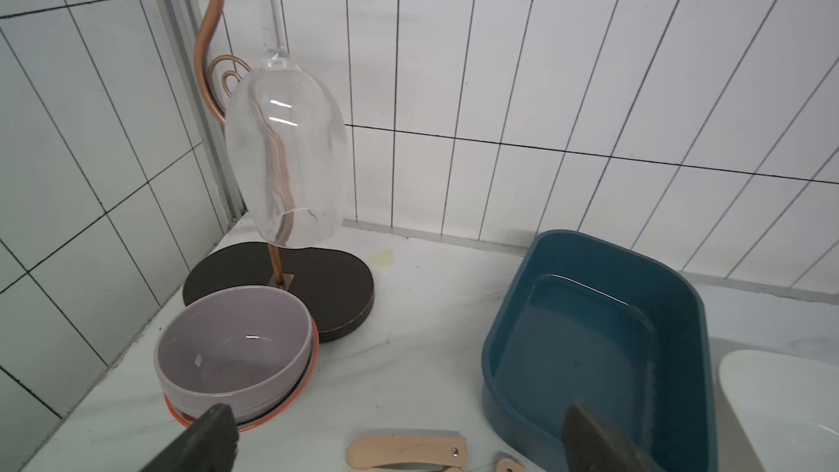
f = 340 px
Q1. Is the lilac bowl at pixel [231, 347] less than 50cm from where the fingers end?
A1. yes

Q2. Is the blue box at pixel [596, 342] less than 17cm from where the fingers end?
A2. no

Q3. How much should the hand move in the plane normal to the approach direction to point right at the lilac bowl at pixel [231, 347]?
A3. 14.3cm left, 13.8cm down

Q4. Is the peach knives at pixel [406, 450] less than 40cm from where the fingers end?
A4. yes

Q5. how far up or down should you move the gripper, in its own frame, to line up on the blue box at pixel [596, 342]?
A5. 17.4cm down

